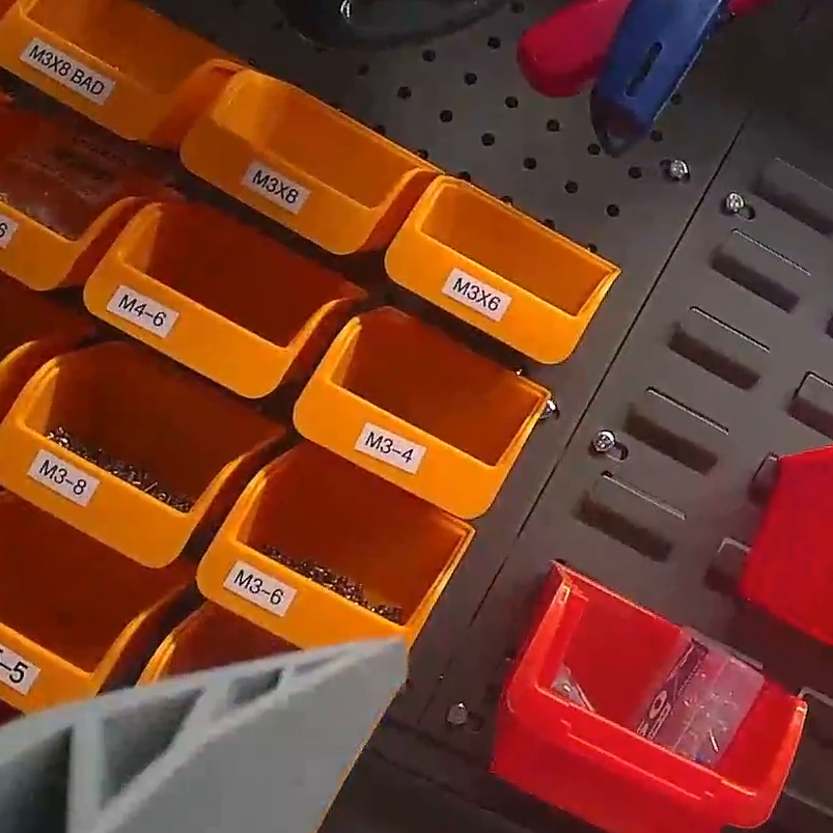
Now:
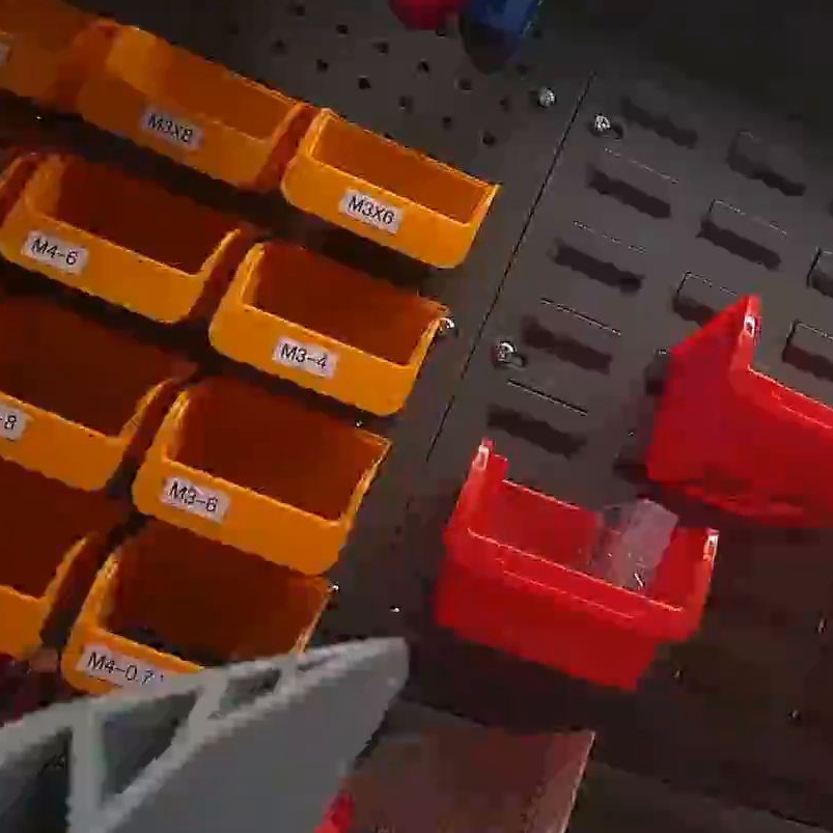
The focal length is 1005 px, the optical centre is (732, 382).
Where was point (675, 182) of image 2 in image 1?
[807, 272]
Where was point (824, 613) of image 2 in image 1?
out of view
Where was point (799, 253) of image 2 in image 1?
out of view
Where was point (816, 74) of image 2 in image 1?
out of view
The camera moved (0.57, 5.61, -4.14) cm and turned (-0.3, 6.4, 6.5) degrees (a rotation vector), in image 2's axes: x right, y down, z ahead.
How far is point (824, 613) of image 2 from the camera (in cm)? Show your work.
Match in image 1: out of view, so can't triangulate
Depth by eye ≈ 58.4 cm
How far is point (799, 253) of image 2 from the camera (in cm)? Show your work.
Match in image 1: out of view, so can't triangulate
Depth by eye ≈ 62.3 cm
